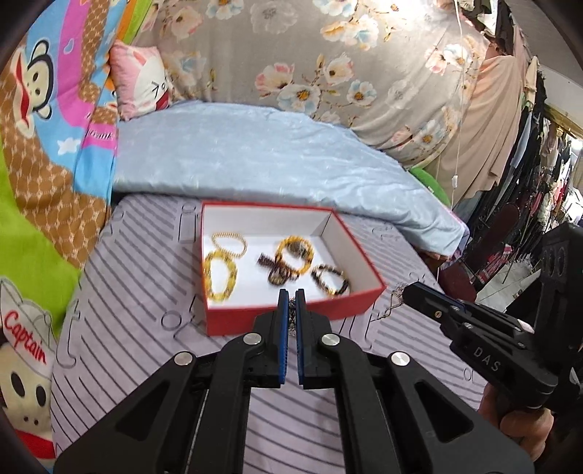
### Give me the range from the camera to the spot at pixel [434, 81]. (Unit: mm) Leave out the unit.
864

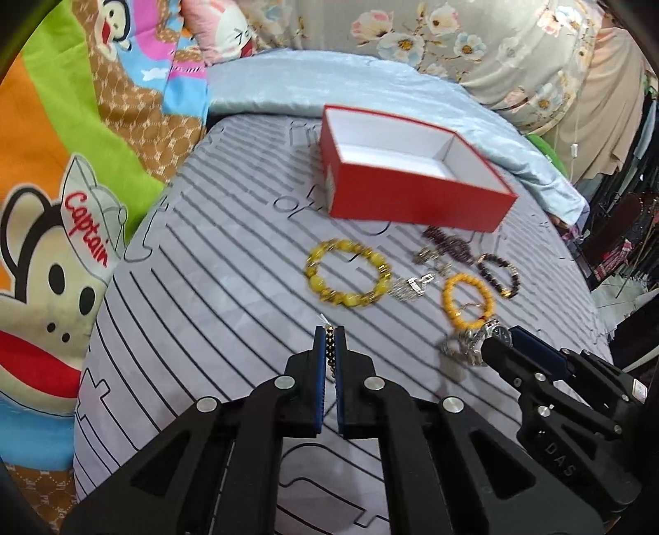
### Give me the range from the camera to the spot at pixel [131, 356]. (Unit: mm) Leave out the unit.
137

